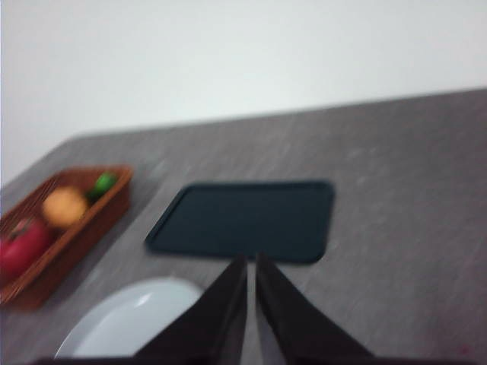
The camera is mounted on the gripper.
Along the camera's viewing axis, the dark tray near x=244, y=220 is 498 millimeters out.
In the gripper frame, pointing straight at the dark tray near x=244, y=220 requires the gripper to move down.
